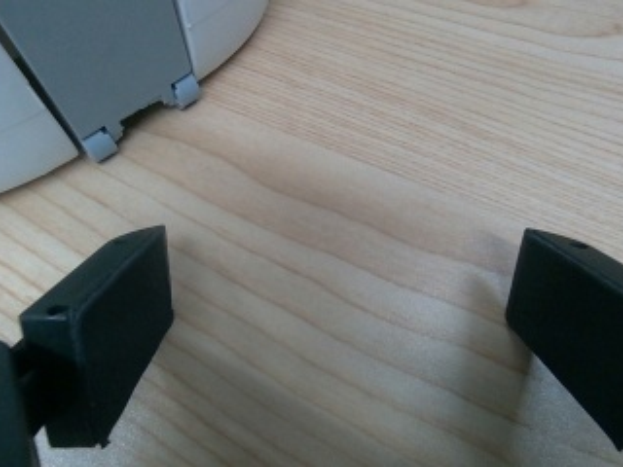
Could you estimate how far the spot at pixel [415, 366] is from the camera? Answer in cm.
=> 12.2 centimetres
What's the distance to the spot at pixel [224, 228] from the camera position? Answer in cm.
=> 14.1 centimetres
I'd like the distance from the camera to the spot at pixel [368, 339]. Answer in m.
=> 0.125 metres
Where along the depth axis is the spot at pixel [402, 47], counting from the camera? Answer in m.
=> 0.174 metres
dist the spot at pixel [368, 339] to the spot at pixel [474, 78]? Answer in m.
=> 0.110 metres
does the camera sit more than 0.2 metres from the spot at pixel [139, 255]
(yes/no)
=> No
